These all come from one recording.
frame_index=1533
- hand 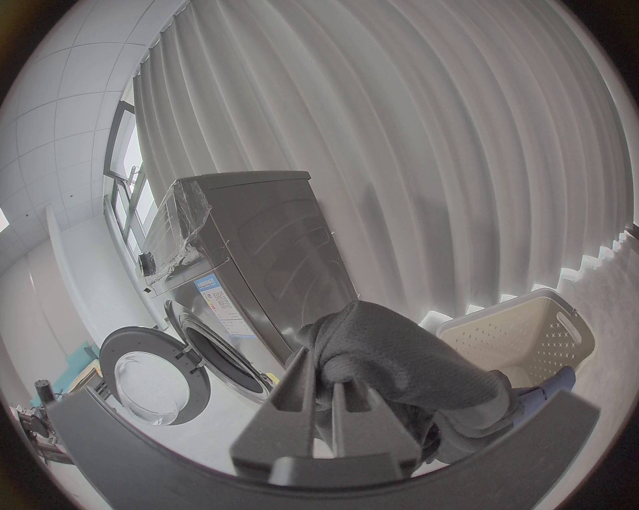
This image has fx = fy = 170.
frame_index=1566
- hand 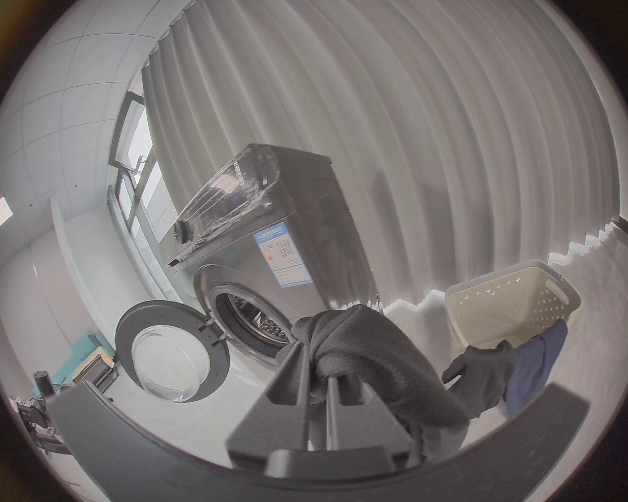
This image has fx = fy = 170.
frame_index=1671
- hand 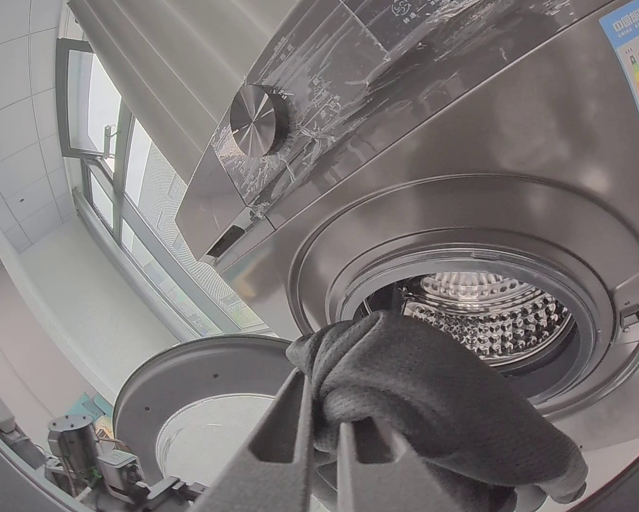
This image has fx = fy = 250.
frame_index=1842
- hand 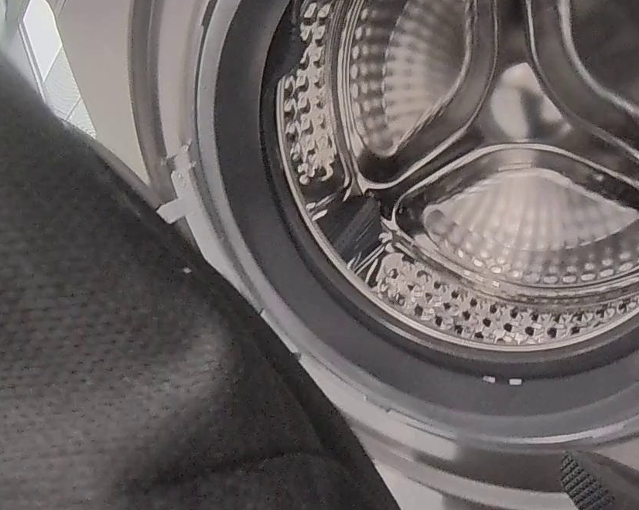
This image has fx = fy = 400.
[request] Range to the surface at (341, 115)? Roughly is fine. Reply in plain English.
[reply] In this image, the depth of the surface at (341, 115) is roughly 52 centimetres.
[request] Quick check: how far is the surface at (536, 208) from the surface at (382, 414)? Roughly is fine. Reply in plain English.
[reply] The distance of the surface at (536, 208) from the surface at (382, 414) is about 30 centimetres.
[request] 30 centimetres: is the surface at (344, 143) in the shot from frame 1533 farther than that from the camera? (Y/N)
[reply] Y
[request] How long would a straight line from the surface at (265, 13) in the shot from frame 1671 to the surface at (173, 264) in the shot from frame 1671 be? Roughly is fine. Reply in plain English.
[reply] The surface at (265, 13) in the shot from frame 1671 and the surface at (173, 264) in the shot from frame 1671 sit about 247 centimetres from each other.
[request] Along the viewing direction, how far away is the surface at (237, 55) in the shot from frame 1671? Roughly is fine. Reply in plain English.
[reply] The picture puts the surface at (237, 55) in the shot from frame 1671 at a depth of 62 centimetres.
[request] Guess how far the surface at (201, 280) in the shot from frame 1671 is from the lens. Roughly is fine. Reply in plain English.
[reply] In camera coordinates, the surface at (201, 280) in the shot from frame 1671 has a depth of 244 centimetres.
